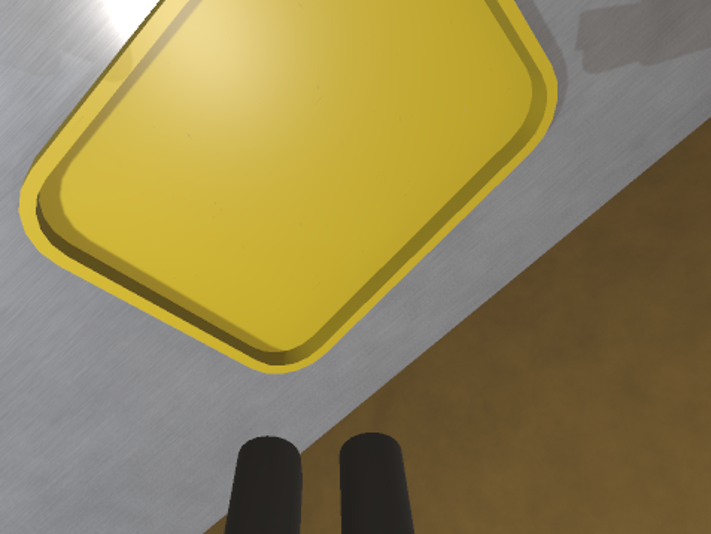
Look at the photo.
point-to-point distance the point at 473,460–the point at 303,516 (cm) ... 28
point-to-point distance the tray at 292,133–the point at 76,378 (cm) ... 21
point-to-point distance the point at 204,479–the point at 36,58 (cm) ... 33
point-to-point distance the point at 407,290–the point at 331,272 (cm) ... 7
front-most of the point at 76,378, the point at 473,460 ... point at 76,378
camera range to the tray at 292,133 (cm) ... 31
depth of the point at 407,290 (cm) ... 41
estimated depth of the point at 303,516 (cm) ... 80
